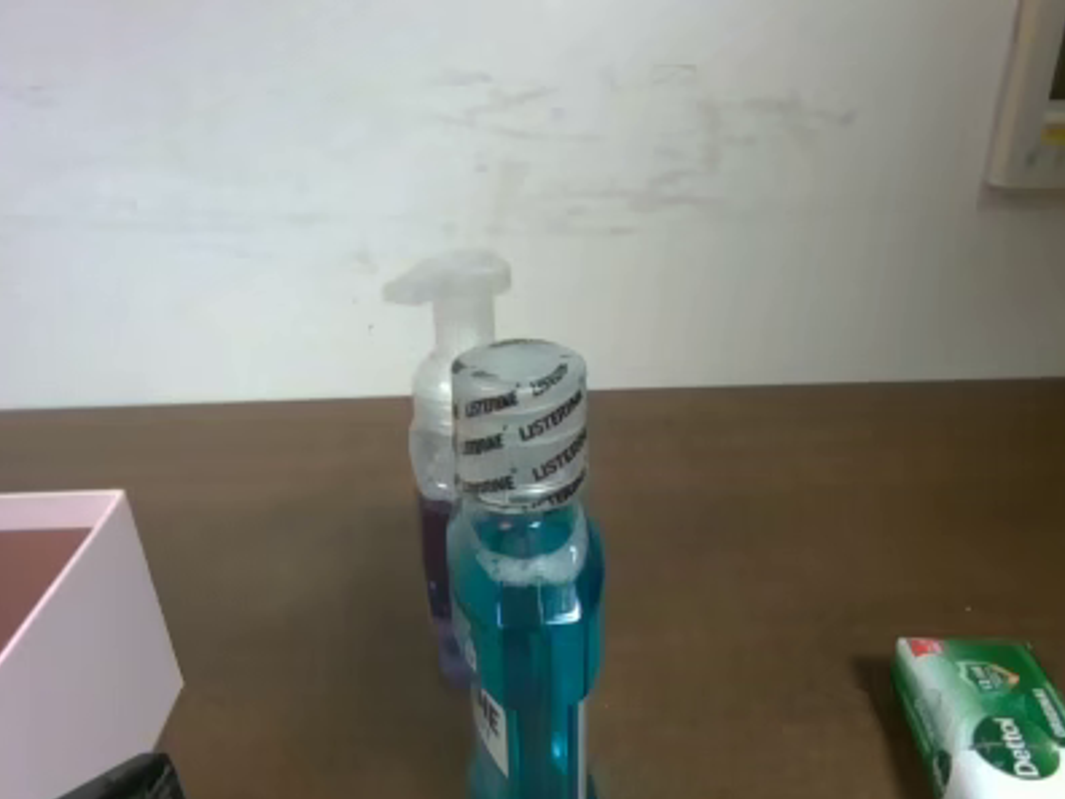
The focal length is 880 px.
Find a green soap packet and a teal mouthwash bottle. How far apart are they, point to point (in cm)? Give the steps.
Green soap packet: at (1001, 738), depth: about 29.4 cm
Teal mouthwash bottle: at (523, 536), depth: about 20.4 cm
Difference across the image: about 17.1 cm
Depth difference = 29.4 - 20.4 = 9.0 cm
Total distance = sqrt(difference across the image^2 + depth difference^2) = sqrt(17.1^2 + 9.0^2) = 19.3 cm
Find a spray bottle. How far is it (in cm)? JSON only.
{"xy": [458, 281], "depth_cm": 58.5}
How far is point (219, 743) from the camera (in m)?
0.331
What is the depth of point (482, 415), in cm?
19.2
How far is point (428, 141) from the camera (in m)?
0.549
